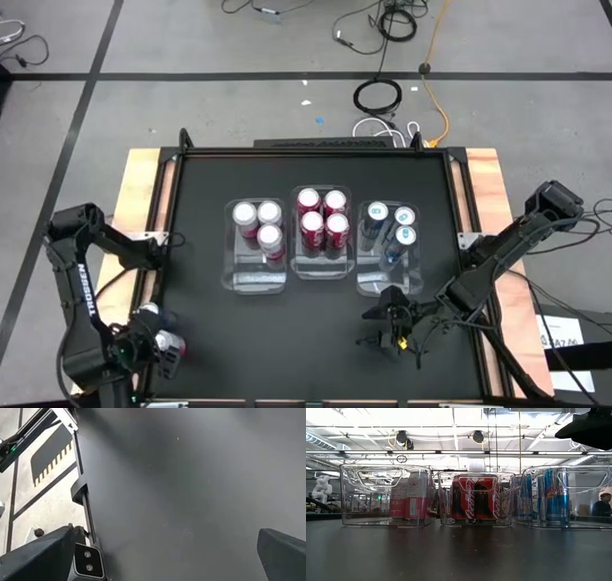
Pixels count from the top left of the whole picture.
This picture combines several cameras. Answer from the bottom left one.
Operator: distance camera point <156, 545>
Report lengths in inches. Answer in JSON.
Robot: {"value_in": 11.6}
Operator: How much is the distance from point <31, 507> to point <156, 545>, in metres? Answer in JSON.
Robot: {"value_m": 2.175}
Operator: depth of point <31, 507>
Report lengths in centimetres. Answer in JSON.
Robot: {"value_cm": 219.5}
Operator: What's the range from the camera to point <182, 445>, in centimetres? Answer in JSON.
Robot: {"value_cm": 33.5}
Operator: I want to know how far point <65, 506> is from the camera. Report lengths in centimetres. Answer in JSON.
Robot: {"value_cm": 187.4}
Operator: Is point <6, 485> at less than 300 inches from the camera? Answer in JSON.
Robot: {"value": true}
